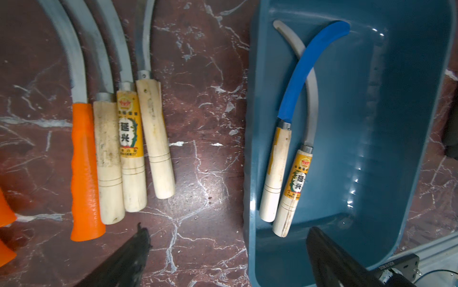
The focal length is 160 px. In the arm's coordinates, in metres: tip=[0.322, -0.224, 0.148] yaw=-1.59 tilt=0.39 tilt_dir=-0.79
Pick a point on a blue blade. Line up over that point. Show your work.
Blue blade: pixel (337, 29)
Going straight down, the gripper lands at: (202, 164)
Error right in the image ≈ 0.188 m
Error up in the image ≈ 0.168 m
Image right, in the arm's axes = (cos(yaw), sin(yaw)) = (cos(-1.59), sin(-1.59)) = (-0.019, -1.000)
Image up, in the arm's axes = (-sin(yaw), cos(yaw)) = (1.000, -0.019)
Move = error right × image right + error up × image up = 0.188 × (-0.019, -1.000) + 0.168 × (1.000, -0.019) = (0.164, -0.191) m
Target = tip + move = (0.322, -0.224) + (0.164, -0.191) = (0.486, -0.415) m
Length of the move = √(0.164² + (-0.191)²) = 0.252 m
Lined up before moving (within 0.02 m)? 0.252 ≥ 0.02, so no
